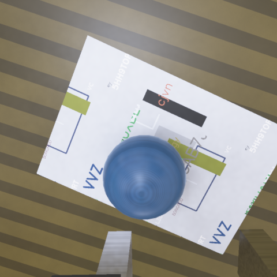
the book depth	0.219 m
